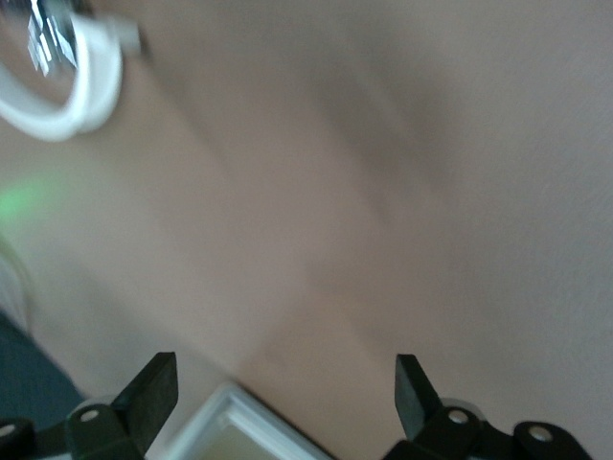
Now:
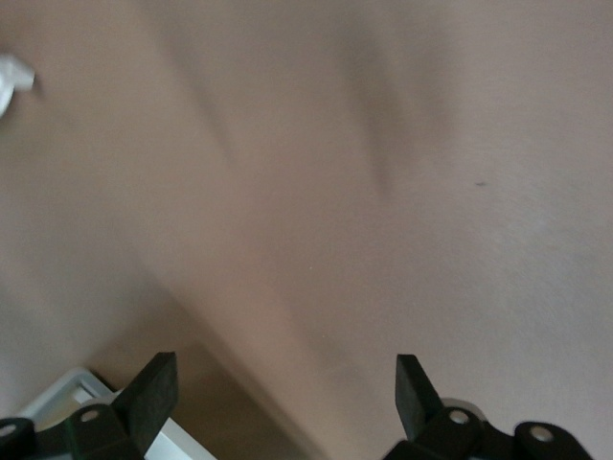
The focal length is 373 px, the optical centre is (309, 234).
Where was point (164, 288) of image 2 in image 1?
[316, 270]
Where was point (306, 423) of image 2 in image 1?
hidden
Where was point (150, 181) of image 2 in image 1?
[288, 125]
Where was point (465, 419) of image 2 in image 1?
on the gripper
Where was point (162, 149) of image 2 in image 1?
[299, 71]
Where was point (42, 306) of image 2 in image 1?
[182, 318]
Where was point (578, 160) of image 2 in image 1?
out of view
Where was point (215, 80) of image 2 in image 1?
out of view
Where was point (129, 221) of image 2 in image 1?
[266, 190]
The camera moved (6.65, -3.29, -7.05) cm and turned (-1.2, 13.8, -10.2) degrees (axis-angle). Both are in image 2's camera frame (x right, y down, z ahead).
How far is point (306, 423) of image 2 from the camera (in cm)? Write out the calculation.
In image 1: hidden, so can't triangulate
Depth ≈ 35.3 cm
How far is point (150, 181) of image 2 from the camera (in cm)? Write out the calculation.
In image 1: (288, 125)
Lens distortion: small
With the camera's turn undone = (288, 125) rotated by (1.2, -13.8, 10.2) degrees = (217, 102)
Parallax in y = 102 - 181 = -79 px
Pixels from centre = 102 - 234 = -132 px
Depth = (focal length · move down - pixels from centre · move ahead) / parallax = (373 · (-3.29) - (-132) · (-7.05)) / (-79) = (-1227.17 - 930.6) / (-79) = -2157.77 / (-79) = 27.3 cm
